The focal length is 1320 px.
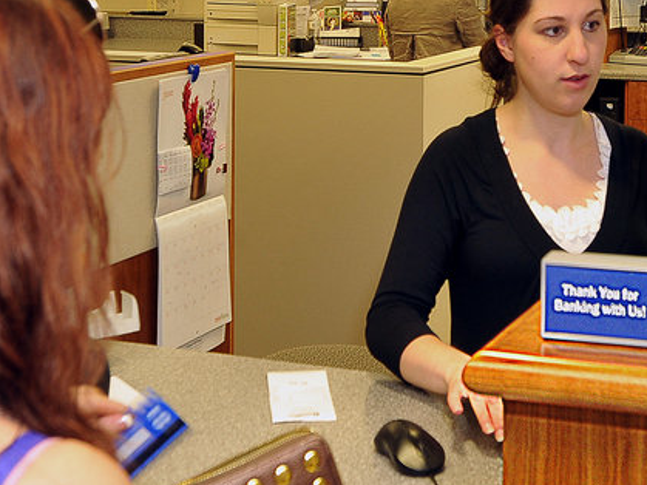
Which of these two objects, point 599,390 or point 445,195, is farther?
point 445,195

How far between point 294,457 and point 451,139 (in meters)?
1.09

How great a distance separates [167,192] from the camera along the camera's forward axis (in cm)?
254

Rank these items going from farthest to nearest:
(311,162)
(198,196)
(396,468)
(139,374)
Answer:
1. (311,162)
2. (198,196)
3. (139,374)
4. (396,468)

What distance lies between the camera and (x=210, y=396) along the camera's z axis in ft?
6.47

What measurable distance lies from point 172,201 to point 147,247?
0.11 metres

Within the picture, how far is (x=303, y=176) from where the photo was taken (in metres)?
3.85

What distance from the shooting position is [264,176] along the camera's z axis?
390cm

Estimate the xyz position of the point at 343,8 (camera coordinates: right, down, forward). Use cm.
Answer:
(12, -136, 766)

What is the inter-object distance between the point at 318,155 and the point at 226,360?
1748 mm

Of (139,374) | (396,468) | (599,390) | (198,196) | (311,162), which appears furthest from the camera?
(311,162)

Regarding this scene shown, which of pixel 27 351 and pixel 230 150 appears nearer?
pixel 27 351

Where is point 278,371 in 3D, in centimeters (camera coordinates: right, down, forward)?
(-7, 20, 207)

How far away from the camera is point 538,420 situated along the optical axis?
3.79 ft

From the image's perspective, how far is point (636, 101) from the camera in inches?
240

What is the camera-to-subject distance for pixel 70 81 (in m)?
0.81

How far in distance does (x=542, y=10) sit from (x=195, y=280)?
0.87 meters

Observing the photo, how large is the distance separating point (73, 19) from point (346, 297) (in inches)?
119

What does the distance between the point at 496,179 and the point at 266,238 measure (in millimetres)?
1782

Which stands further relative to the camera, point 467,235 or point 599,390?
point 467,235

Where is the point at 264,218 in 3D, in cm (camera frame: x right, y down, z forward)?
(-17, -7, 392)

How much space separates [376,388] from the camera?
1992mm

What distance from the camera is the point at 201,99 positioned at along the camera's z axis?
266cm
